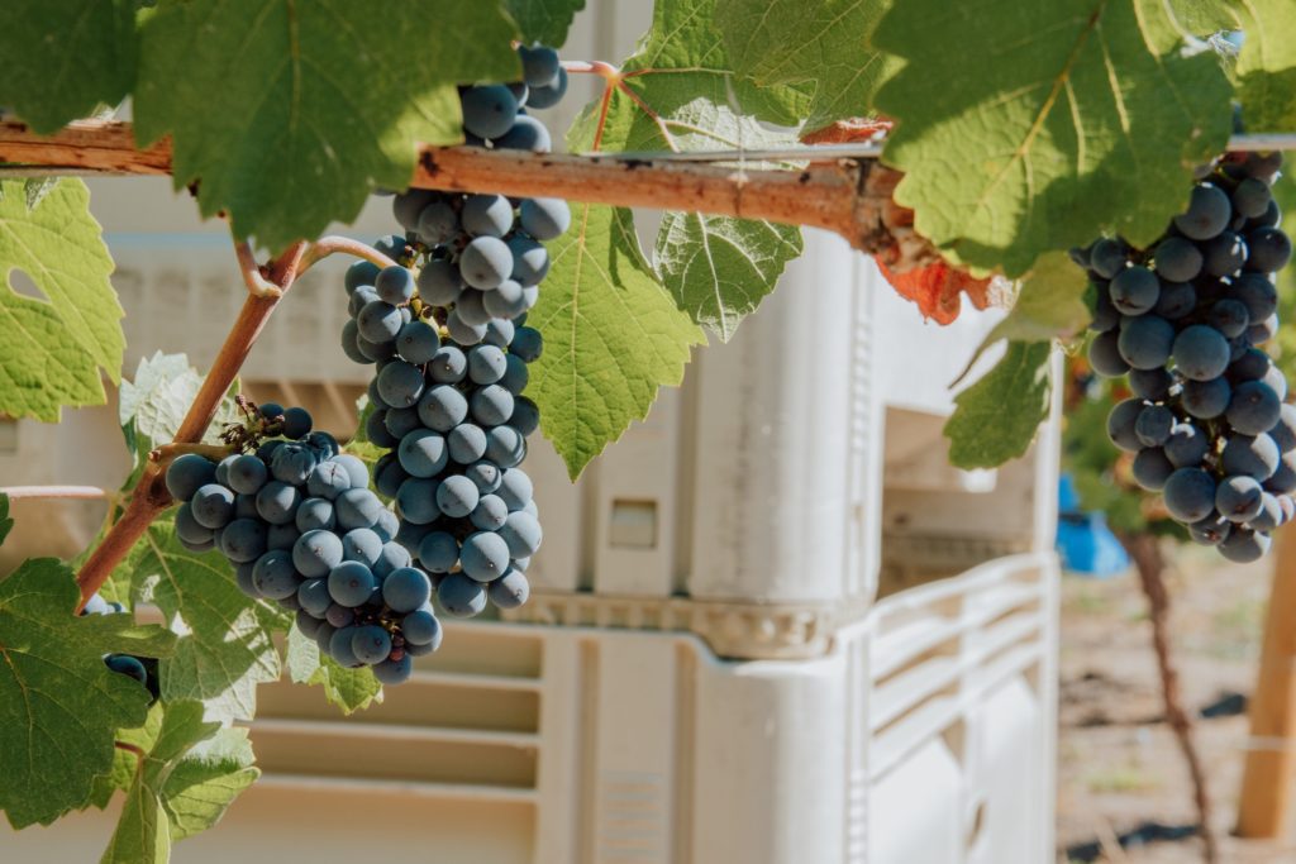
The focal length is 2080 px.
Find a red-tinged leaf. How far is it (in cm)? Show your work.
Location: (938, 289)
Opposite edges: (882, 275), (989, 299)
Span in pixels = √((989 - 882)² + (299 - 275)²) = 110 px
Physical span ≈ 3.0 cm
Distance from the camera = focal length × physical span / span in pixels = 2080 × 3.0 / 110 = 56.7 cm
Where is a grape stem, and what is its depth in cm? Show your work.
Location: (196, 416)
Opposite edges: (79, 610), (298, 242)
Span in pixels = √((298 - 79)² + (610 - 242)²) = 428 px
Physical span ≈ 12.3 cm
Distance from the camera = focal length × physical span / span in pixels = 2080 × 12.3 / 428 = 59.8 cm
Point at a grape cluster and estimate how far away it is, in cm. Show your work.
Location: (463, 359)
Opposite edges: (447, 611), (522, 48)
Span in pixels = √((522 - 447)² + (611 - 48)²) = 568 px
Physical span ≈ 15.3 cm
Distance from the camera = focal length × physical span / span in pixels = 2080 × 15.3 / 568 = 56.0 cm
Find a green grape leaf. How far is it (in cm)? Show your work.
Location: (603, 337)
Opposite edges: (575, 477), (613, 210)
Span in pixels = √((613 - 575)² + (477 - 210)²) = 270 px
Physical span ≈ 8.0 cm
Distance from the camera = focal length × physical span / span in pixels = 2080 × 8.0 / 270 = 61.6 cm
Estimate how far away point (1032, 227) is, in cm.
46.6
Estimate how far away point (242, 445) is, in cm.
59.3
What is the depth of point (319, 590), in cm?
55.7
